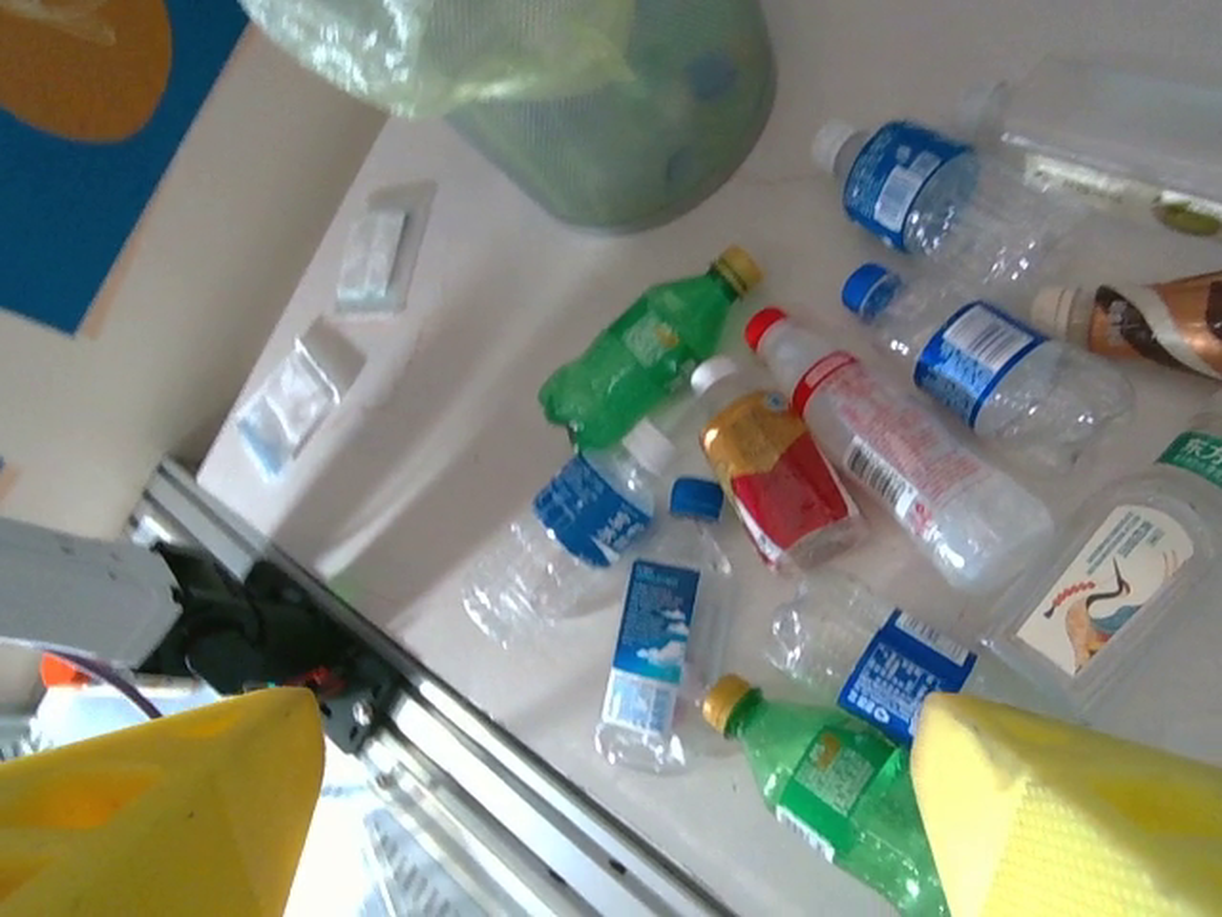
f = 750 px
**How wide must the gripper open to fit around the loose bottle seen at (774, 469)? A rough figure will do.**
6 cm

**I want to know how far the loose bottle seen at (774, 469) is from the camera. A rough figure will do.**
40 cm

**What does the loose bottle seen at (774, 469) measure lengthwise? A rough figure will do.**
14 cm

